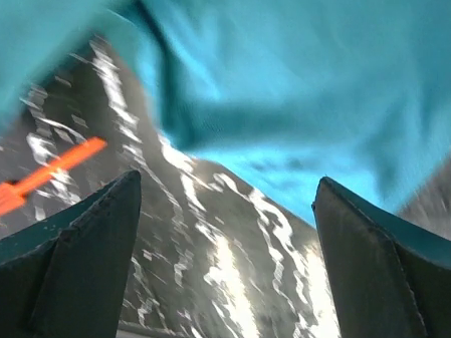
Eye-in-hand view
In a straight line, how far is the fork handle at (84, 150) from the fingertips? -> 17.4 centimetres away.
